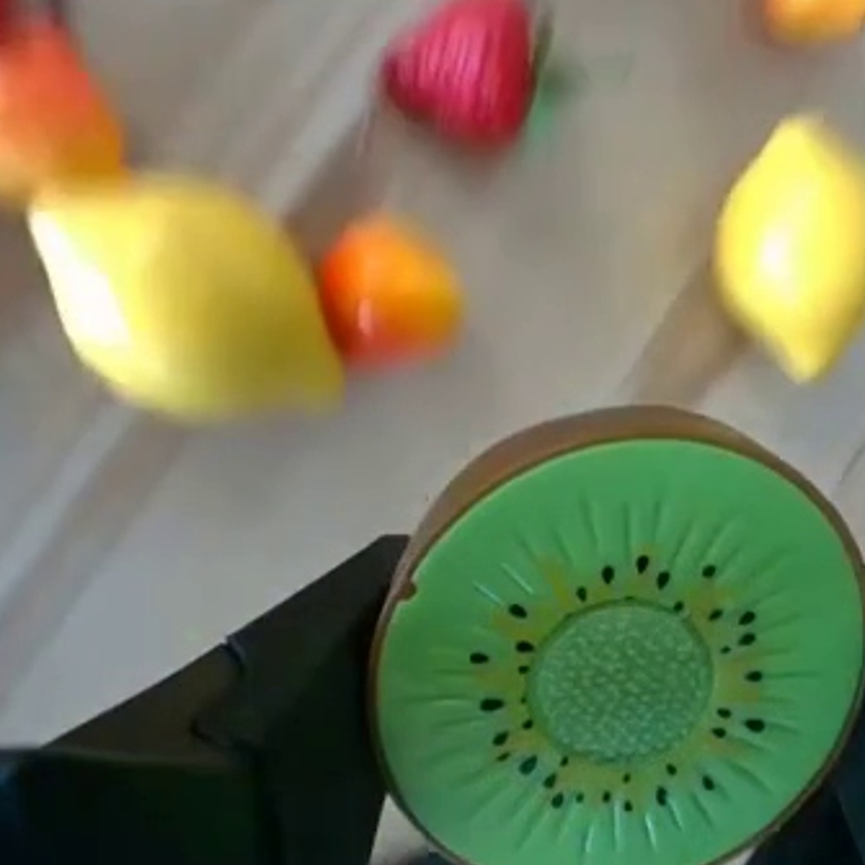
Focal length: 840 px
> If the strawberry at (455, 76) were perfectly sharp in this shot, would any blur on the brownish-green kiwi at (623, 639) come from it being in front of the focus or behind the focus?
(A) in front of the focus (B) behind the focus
A
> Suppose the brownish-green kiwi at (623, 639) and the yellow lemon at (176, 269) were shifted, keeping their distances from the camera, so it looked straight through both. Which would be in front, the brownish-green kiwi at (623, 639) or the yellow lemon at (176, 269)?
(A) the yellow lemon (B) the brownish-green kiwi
B
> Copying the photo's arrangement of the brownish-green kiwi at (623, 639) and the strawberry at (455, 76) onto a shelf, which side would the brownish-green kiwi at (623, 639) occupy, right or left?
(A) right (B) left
A
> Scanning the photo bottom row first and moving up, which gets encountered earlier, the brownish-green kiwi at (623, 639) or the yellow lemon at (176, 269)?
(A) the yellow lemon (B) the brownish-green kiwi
B
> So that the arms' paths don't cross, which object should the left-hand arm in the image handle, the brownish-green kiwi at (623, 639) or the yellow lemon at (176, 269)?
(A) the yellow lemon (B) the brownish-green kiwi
A
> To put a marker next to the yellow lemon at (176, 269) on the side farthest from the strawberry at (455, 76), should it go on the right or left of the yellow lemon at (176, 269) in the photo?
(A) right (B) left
B
